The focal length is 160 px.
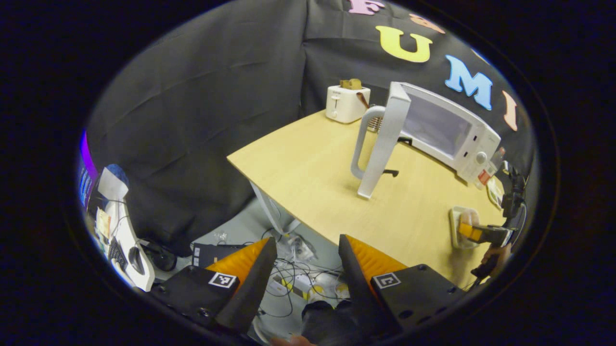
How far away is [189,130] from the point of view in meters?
0.562

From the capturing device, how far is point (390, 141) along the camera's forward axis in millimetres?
215

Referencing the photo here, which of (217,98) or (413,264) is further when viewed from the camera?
(217,98)

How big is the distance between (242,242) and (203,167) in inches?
26.01

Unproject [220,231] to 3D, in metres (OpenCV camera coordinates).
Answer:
(-0.693, 0.510, 1.010)

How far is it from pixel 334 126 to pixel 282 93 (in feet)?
1.675

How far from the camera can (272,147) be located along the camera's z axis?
48.7 centimetres

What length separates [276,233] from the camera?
0.993m

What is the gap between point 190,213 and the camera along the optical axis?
0.775 metres

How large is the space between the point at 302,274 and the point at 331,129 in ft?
3.143

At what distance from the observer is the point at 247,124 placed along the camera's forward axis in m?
0.805

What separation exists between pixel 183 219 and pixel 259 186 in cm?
86.2

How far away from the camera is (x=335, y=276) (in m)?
0.771

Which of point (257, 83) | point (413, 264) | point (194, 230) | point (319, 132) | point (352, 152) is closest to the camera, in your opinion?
point (413, 264)

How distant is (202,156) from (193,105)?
0.328 metres

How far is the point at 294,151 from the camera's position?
0.474 metres

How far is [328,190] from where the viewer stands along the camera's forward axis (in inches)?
14.38

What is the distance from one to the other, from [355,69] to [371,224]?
0.958 m

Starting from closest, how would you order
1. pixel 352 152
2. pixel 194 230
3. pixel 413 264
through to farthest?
pixel 413 264 → pixel 352 152 → pixel 194 230

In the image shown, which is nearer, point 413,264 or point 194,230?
point 413,264

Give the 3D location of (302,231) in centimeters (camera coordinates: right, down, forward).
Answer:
(-3.0, 44.1, 98.6)

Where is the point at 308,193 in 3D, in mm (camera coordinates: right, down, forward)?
(2, 49, 360)

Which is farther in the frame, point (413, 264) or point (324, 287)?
point (324, 287)
